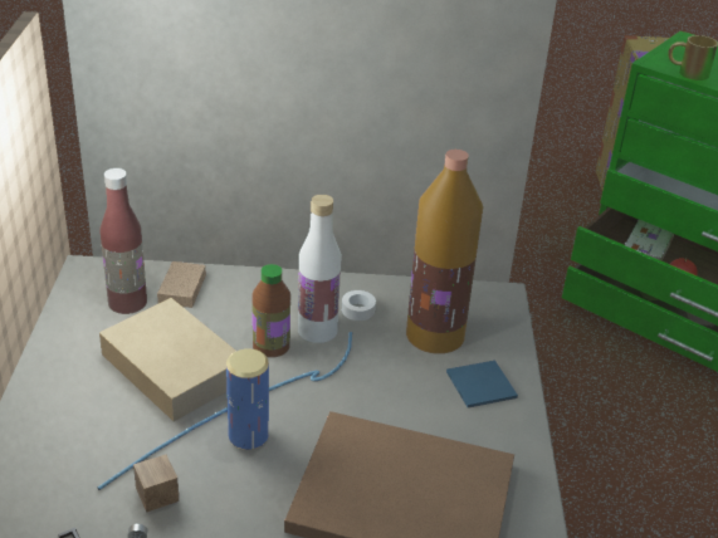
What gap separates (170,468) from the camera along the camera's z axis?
124.0 centimetres

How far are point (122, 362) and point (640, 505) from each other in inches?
51.69

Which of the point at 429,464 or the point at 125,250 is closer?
the point at 429,464

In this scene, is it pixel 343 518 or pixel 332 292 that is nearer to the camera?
pixel 343 518

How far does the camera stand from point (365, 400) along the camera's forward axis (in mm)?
1417

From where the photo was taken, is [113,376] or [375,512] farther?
[113,376]

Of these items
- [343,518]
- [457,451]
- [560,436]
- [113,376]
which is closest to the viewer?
[343,518]

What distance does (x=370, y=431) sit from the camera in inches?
52.67

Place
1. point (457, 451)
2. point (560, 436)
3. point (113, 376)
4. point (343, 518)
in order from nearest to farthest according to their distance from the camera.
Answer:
point (343, 518), point (457, 451), point (113, 376), point (560, 436)

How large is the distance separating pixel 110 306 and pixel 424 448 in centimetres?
54.4

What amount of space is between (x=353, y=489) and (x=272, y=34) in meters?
0.753

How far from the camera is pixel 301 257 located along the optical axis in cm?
144.2

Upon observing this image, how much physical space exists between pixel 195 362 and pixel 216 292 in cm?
22.0

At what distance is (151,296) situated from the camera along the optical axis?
62.12 inches

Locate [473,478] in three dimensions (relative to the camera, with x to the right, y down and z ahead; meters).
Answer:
(0.142, 0.261, 1.284)

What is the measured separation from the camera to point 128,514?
4.044 ft

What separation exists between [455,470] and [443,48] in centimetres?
69.1

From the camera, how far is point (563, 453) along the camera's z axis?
2362 millimetres

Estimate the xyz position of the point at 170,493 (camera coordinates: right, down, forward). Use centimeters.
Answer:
(-23.0, 27.3, 123.8)

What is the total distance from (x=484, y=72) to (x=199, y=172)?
0.523 metres

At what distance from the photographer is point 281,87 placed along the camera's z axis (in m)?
1.673

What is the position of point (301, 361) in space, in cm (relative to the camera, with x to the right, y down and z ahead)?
(-8.4, 13.4, 147.4)

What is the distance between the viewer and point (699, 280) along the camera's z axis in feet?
8.248
